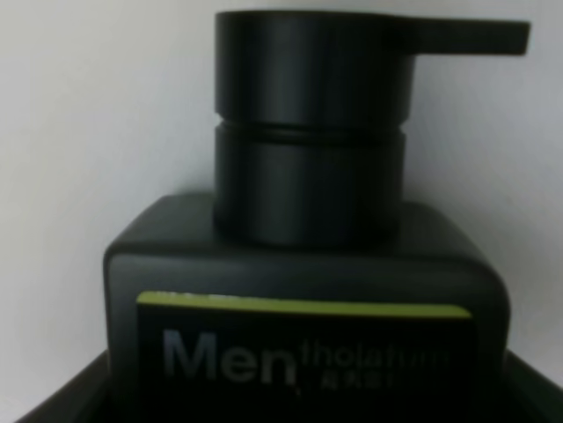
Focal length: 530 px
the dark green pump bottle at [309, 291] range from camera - 63 mm
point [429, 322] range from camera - 64 mm
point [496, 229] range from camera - 99 mm
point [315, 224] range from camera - 65 mm
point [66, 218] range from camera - 97 mm
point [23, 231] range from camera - 98 mm
